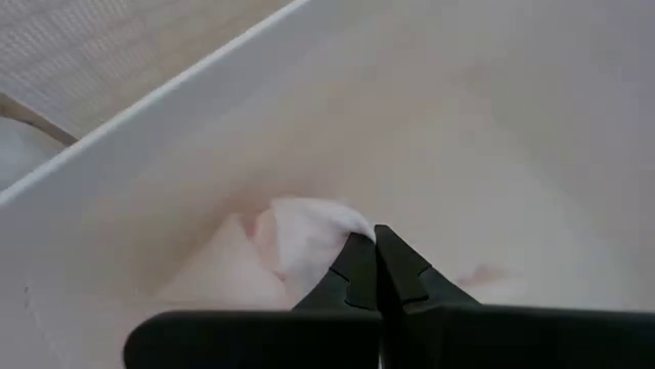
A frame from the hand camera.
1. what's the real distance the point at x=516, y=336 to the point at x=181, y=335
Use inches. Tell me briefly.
approx 1.4 in
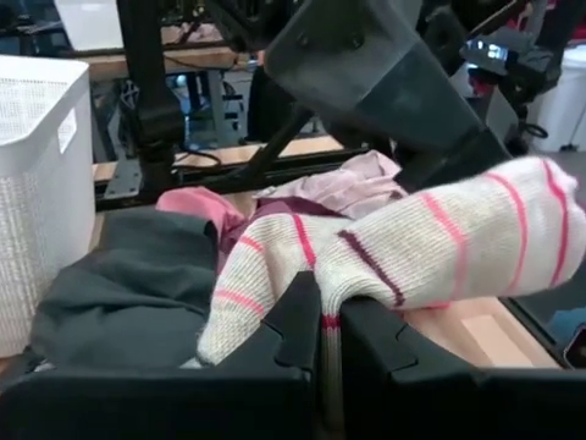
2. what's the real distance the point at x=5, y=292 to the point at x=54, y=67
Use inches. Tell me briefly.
approx 11.8 in
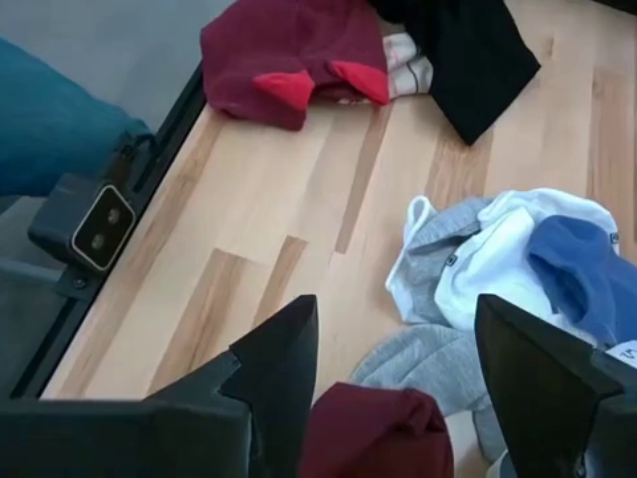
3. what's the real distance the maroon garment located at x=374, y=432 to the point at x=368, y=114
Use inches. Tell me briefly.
approx 9.8 in
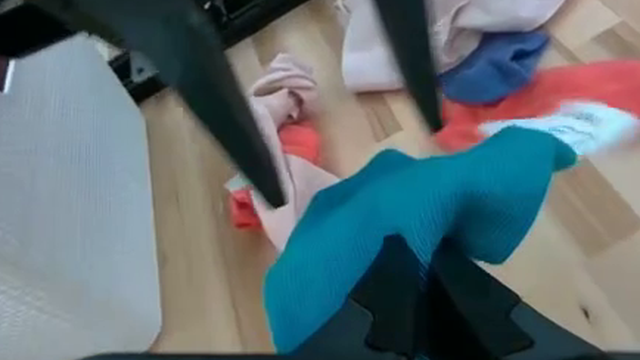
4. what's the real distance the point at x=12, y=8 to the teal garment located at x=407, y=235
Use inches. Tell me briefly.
approx 5.2 in
